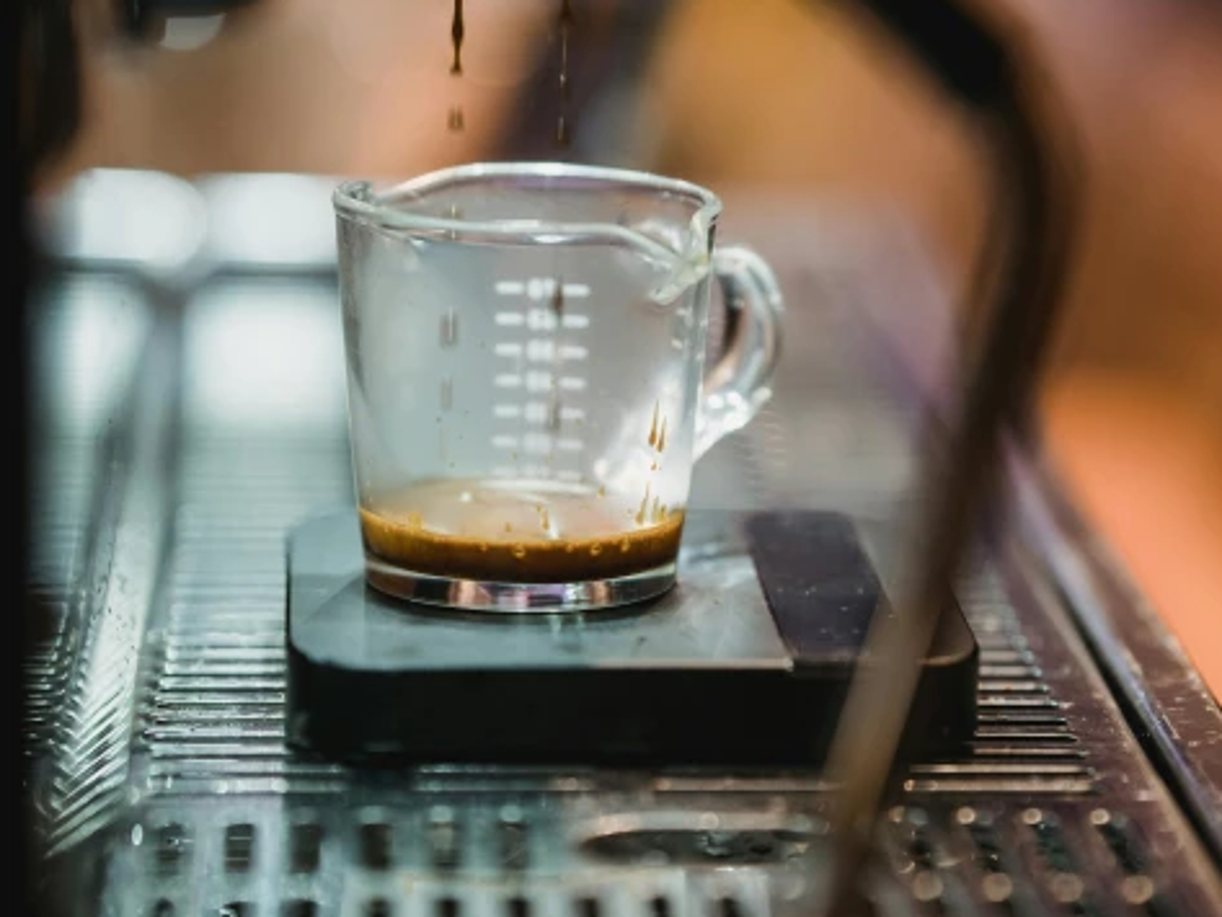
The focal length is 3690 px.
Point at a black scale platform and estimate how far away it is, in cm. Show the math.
Pixel: (608, 665)
Opposite edges: (288, 665), (975, 644)
Size in pixels = √((975 − 288)² + (665 − 644)²) = 687 px
Actual size ≈ 11.3 cm
Distance from the camera = focal length × actual size / size in pixels = 3690 × 11.3 / 687 = 60.7 cm
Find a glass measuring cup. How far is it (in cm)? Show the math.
Pixel: (541, 375)
Opposite edges: (474, 608), (603, 169)
Size in pixels = √((603 − 474)² + (608 − 169)²) = 458 px
Actual size ≈ 7.9 cm
Distance from the camera = focal length × actual size / size in pixels = 3690 × 7.9 / 458 = 63.6 cm
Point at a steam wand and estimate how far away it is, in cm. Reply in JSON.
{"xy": [990, 326], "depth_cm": 53.1}
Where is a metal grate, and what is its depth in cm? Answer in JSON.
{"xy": [600, 866], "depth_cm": 57.2}
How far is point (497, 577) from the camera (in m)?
0.62
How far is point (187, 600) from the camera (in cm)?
66.6
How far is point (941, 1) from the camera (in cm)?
53.0
